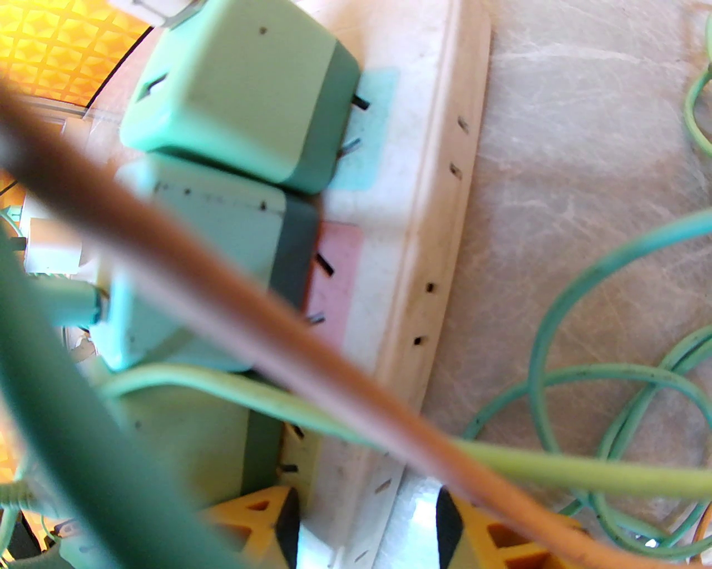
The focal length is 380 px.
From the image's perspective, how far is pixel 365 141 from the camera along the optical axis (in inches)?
3.20

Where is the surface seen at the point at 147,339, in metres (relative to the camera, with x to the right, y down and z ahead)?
(-0.039, 0.007, 0.062)

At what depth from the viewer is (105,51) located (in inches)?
13.01

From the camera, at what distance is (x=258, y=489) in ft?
0.288

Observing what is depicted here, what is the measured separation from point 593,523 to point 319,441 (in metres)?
0.082

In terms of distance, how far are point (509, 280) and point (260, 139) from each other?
7.0 centimetres

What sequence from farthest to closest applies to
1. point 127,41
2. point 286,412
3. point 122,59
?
1. point 122,59
2. point 127,41
3. point 286,412

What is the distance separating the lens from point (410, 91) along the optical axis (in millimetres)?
75

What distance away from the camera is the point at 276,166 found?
0.071 metres

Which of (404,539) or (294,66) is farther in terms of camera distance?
(404,539)

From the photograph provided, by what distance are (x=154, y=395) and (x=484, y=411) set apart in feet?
0.265

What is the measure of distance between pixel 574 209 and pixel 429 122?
0.045 m

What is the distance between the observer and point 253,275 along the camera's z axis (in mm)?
75

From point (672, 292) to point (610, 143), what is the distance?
43mm

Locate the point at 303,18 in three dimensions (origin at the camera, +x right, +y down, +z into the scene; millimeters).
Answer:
(-12, -63, 62)

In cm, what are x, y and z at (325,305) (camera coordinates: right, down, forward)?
(-0.7, 0.0, 8.6)

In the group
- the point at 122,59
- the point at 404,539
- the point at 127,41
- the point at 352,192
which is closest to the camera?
the point at 352,192

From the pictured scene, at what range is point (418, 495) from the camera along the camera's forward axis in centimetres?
10.4

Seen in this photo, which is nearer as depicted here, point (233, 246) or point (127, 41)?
point (233, 246)

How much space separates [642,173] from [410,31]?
0.235ft

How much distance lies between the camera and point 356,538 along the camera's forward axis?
89mm

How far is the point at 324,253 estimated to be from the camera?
0.086 meters
